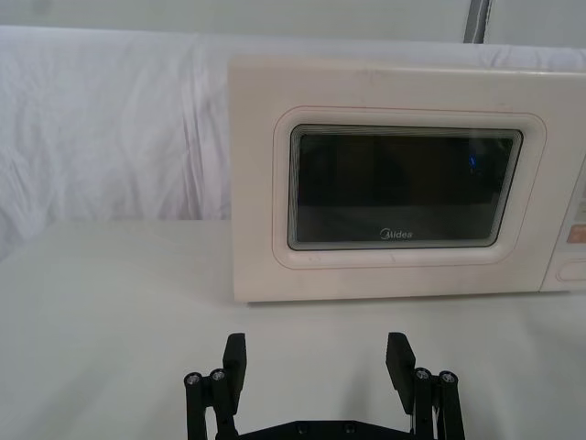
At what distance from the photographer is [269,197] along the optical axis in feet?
1.113

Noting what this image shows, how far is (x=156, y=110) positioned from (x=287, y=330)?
0.456 m

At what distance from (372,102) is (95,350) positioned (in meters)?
0.342

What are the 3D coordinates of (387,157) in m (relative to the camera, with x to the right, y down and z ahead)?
(0.087, -0.060, 0.342)

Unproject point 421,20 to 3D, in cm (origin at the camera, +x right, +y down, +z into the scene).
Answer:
(29.6, -47.0, 84.2)

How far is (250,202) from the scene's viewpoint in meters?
0.339

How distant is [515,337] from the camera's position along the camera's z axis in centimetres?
36.3

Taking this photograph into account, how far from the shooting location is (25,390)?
29.8cm

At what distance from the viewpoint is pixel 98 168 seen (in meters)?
0.645

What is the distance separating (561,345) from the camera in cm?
35.6

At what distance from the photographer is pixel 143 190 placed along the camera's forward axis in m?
0.671

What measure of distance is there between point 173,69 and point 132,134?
0.134 meters

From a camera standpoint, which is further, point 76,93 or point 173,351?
point 76,93

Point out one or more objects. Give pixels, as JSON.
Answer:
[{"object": "door window", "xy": [403, 189]}]

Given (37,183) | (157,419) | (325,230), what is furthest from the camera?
(37,183)

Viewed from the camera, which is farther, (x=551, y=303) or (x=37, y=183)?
(x=37, y=183)

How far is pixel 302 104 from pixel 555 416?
32.3 cm

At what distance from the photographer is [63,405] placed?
11.23 inches
